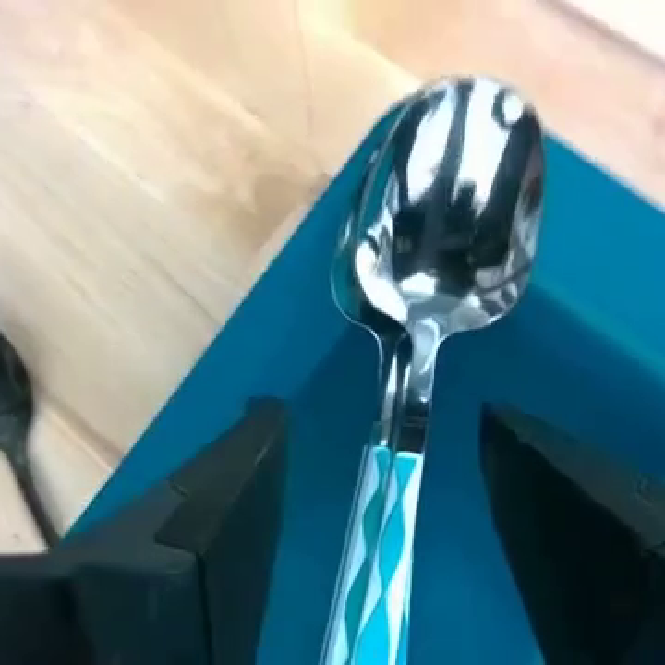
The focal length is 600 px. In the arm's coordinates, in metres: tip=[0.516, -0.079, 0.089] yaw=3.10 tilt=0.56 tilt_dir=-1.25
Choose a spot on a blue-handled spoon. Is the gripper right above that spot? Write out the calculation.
Blue-handled spoon: pixel (422, 259)
Spot straight below the gripper: (415, 431)
Gap right in the image ≈ 0.003 m
Gap up in the image ≈ 0.036 m
Image right, in the arm's axes = (cos(yaw), sin(yaw)) = (cos(3.10), sin(3.10)) = (-0.999, 0.042)
Image up, in the arm's axes = (-sin(yaw), cos(yaw)) = (-0.042, -0.999)
Move = gap right × image right + gap up × image up = 0.003 × (-0.999, 0.042) + 0.036 × (-0.042, -0.999) = (-0.005, -0.036) m
Target = tip + move = (0.516, -0.079) + (-0.005, -0.036) = (0.511, -0.115) m
Distance to move = √((-0.005)² + (-0.036)²) = 0.036 m
Lined up (within 0.02 m)? 0.036 ≥ 0.02, so no
